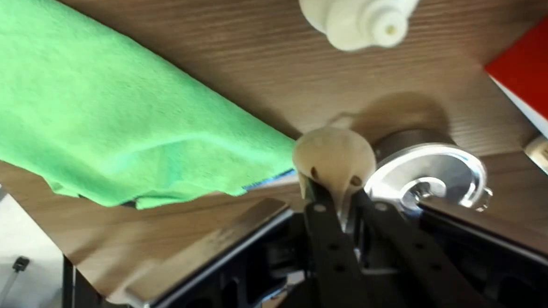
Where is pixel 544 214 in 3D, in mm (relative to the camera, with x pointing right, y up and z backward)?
(271, -61, -342)

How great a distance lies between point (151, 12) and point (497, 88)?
0.251 meters

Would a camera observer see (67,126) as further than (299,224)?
Yes

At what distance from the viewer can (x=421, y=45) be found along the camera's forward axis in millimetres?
235

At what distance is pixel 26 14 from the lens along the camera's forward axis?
218 millimetres

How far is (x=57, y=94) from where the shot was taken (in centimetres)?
25.2

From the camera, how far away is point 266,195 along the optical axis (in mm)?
325

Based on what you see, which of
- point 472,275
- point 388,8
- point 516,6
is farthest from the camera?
point 516,6

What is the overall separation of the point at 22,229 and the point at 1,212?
125 mm

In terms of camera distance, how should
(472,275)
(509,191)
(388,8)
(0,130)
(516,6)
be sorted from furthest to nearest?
(509,191) → (0,130) → (516,6) → (388,8) → (472,275)

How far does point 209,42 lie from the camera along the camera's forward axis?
23.5cm

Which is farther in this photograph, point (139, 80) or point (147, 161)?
point (147, 161)

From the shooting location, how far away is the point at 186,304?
8.3cm

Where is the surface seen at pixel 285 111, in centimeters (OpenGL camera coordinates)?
(0.9, 3.3, -26.7)

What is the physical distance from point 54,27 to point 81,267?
0.949 ft

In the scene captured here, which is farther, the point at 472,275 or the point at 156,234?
the point at 156,234

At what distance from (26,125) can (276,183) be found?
0.671ft

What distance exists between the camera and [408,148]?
263 mm

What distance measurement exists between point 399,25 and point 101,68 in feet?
0.649

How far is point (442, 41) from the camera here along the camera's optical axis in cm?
23.4

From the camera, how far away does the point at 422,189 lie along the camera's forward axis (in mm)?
275

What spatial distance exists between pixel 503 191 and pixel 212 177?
0.271 m

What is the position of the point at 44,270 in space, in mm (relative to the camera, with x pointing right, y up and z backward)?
(-1170, -595, -1764)
